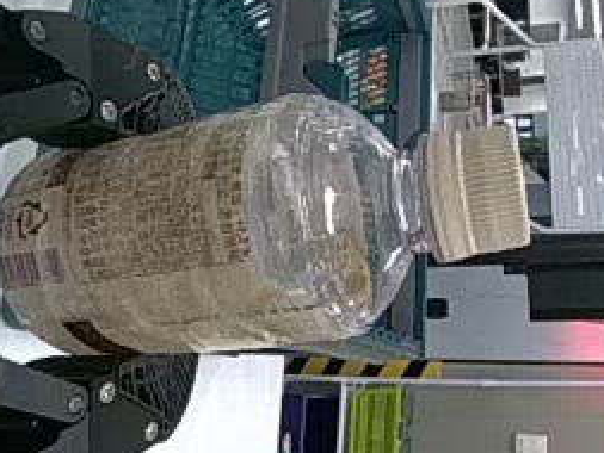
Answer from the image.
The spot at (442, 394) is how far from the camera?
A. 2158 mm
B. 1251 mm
A
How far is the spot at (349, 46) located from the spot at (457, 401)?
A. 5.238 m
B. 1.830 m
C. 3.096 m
B
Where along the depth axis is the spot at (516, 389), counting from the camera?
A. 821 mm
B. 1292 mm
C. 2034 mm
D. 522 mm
C
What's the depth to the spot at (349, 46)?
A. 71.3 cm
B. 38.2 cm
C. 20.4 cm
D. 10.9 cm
A
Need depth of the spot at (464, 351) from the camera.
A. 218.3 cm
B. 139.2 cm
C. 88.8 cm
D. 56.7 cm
A
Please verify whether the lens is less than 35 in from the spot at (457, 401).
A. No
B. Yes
A
